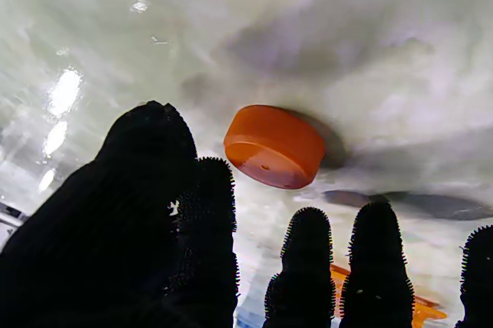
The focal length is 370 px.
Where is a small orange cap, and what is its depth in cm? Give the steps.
Location: (274, 145)
Edge pixels: (231, 125), (317, 169)
Span in pixels = sqrt((317 - 231)**2 + (169 - 125)**2) = 97 px
Real span ~ 3.2 cm
Depth = focal length * real span / span in pixels = 370 * 3.2 / 97 = 12.2 cm
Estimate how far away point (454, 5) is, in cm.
7.2
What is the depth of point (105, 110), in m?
0.171
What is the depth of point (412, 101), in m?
0.098
